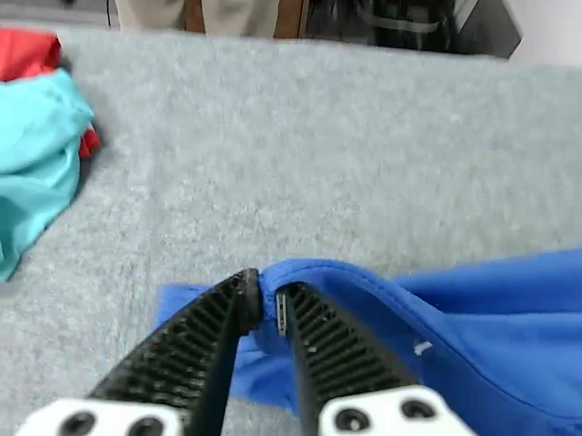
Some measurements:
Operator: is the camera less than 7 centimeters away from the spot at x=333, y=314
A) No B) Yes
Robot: A) No
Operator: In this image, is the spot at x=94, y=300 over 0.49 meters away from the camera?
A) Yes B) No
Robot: B) No
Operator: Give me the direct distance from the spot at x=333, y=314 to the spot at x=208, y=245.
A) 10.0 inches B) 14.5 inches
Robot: A) 10.0 inches
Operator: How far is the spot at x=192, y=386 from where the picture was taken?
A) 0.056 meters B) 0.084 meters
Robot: B) 0.084 meters
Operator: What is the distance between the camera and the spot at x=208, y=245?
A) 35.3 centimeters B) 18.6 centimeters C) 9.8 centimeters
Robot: A) 35.3 centimeters
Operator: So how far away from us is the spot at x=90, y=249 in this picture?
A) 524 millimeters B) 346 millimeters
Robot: B) 346 millimeters
